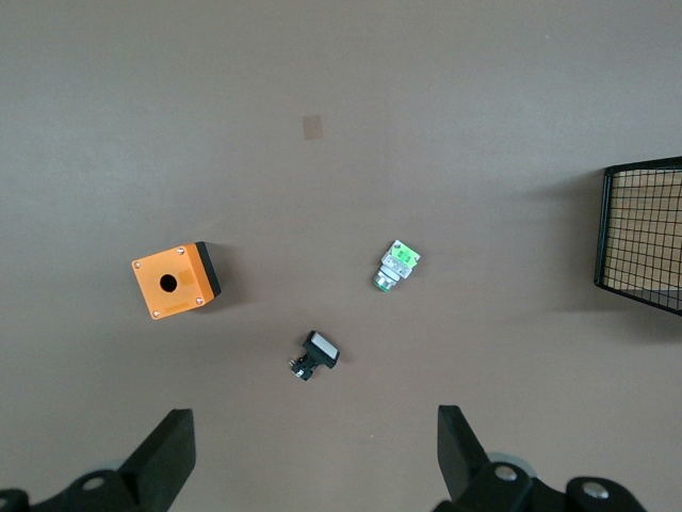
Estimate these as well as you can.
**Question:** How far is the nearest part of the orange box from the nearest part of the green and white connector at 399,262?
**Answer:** approximately 19.9 cm

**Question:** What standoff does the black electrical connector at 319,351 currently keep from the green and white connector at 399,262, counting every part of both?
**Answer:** approximately 10.0 cm

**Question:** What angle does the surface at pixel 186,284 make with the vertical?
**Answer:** approximately 89 deg

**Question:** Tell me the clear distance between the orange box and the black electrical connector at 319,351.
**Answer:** approximately 12.7 cm

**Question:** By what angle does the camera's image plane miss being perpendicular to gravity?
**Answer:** approximately 8 deg

